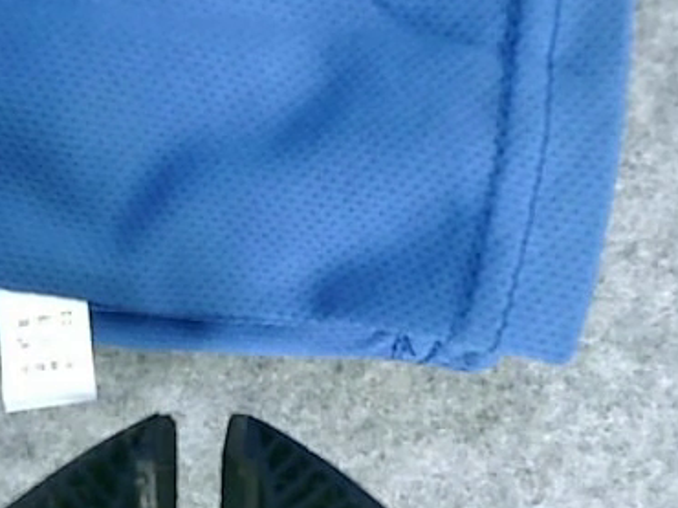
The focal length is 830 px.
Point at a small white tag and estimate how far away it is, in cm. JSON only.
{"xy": [44, 329], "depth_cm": 13.2}
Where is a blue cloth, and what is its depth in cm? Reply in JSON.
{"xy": [272, 98], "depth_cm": 13.1}
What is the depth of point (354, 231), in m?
0.131
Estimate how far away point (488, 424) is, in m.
0.150
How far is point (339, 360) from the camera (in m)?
0.146
